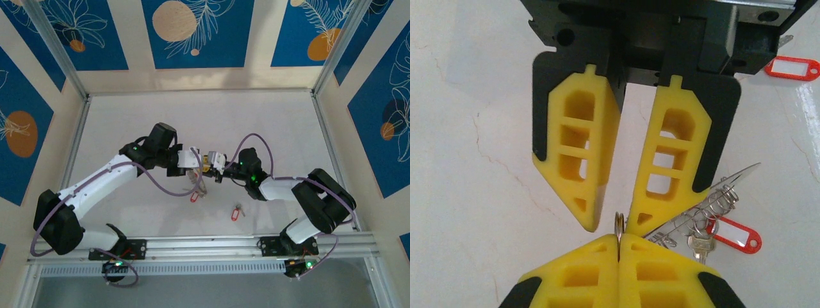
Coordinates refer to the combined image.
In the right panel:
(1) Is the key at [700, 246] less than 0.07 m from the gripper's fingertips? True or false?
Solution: False.
